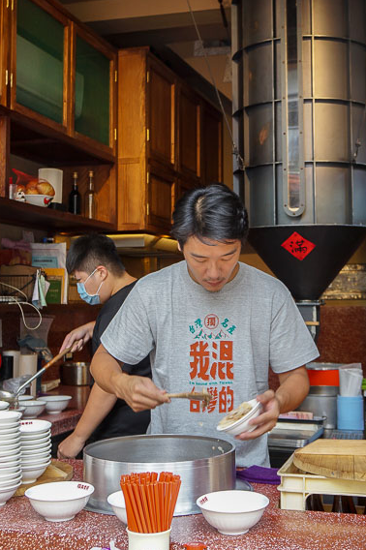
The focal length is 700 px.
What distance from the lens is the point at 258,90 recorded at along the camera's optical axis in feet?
12.3

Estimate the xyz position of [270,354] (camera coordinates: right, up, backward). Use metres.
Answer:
(0.27, -0.24, -2.13)

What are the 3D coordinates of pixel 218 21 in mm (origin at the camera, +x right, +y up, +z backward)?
(240, 1728, -4676)

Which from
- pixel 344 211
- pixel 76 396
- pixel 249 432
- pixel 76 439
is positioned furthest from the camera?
pixel 76 396

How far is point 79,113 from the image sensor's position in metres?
4.15

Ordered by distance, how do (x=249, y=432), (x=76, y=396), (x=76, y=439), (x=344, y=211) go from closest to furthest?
1. (x=249, y=432)
2. (x=76, y=439)
3. (x=344, y=211)
4. (x=76, y=396)

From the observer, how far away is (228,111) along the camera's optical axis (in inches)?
236

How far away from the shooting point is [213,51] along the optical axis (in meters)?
4.89

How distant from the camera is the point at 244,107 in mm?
3830

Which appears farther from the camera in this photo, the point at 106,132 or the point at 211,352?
the point at 106,132

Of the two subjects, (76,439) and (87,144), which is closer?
(76,439)

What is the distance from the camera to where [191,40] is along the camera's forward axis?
16.6 feet

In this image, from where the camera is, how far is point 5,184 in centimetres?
338

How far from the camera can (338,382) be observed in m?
4.04

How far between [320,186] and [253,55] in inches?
33.4

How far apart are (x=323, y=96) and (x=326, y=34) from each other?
344mm

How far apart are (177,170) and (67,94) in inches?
53.4

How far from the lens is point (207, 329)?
6.85 ft

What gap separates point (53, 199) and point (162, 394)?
2.62 meters

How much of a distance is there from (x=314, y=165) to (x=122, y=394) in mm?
2035

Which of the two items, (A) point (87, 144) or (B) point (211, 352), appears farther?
(A) point (87, 144)

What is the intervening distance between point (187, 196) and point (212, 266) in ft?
0.71

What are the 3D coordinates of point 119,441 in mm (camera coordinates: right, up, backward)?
(-158, -414, -1763)
